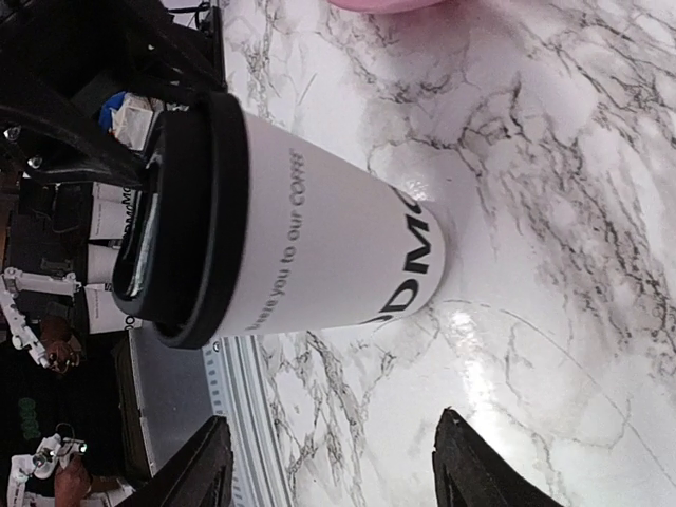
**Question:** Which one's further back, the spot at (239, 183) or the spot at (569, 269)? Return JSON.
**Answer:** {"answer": "spot at (569, 269)"}

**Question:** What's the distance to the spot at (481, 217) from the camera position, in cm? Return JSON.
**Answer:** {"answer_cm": 15.6}

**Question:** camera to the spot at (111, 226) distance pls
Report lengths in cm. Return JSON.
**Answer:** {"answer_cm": 60.9}

